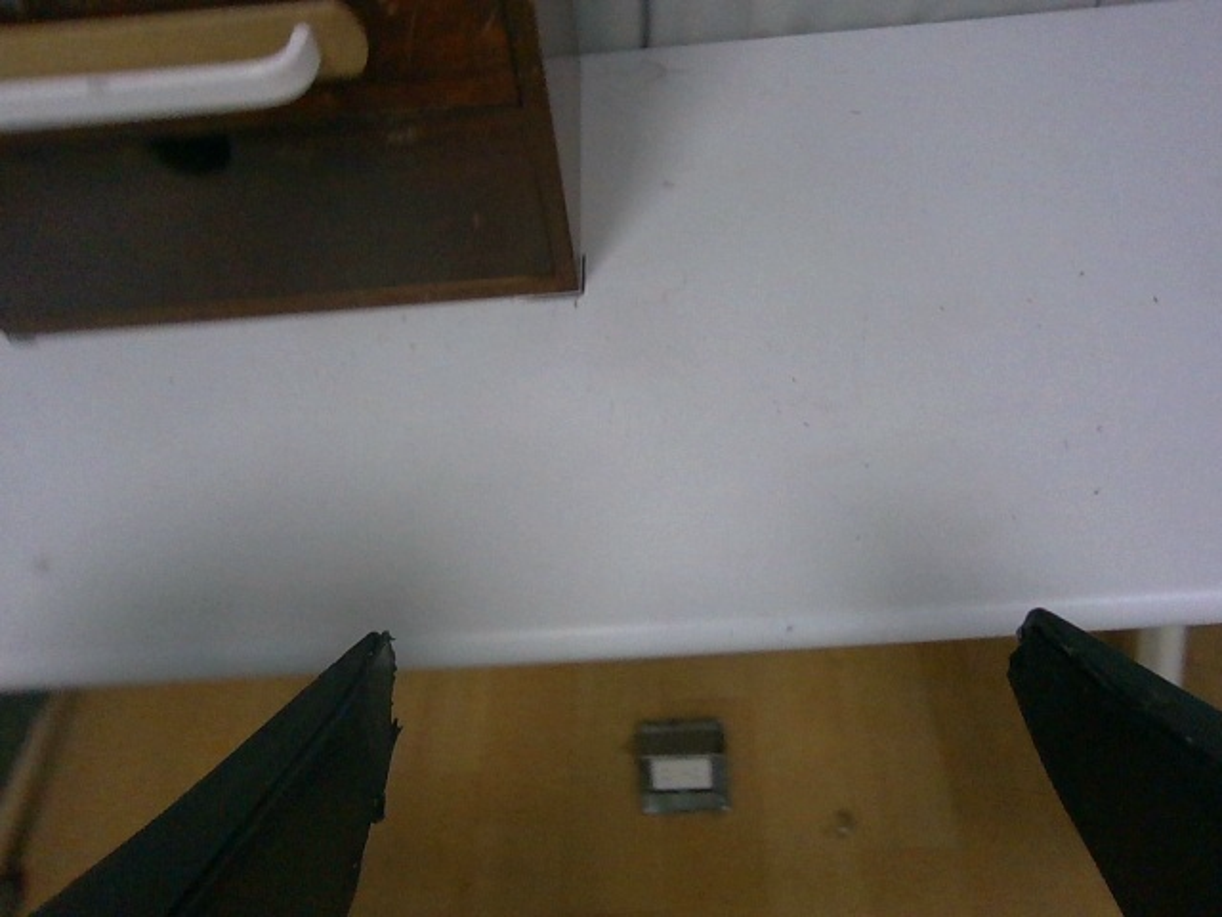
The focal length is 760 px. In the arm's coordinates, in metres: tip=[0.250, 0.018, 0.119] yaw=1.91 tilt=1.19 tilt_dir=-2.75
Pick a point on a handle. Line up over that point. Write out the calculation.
Handle: at (163, 86)
Spot straight below the gripper: (700, 894)
Error right in the picture ≈ -0.190 m
Error up in the picture ≈ 0.252 m
Picture right, in the arm's axes = (cos(yaw), sin(yaw)) = (cos(1.91), sin(1.91)) = (-0.333, 0.943)
Picture up, in the arm's axes = (-sin(yaw), cos(yaw)) = (-0.943, -0.333)
Move = error right * picture right + error up * picture up = -0.190 * (-0.333, 0.943) + 0.252 * (-0.943, -0.333) = (-0.174, -0.263) m
New position = tip + move = (0.250, 0.018) + (-0.174, -0.263) = (0.076, -0.245) m
Distance to move = sqrt((-0.174)^2 + (-0.263)^2) = 0.315 m
Lined up already (within 0.02 m)? 0.315 >= 0.02, so no
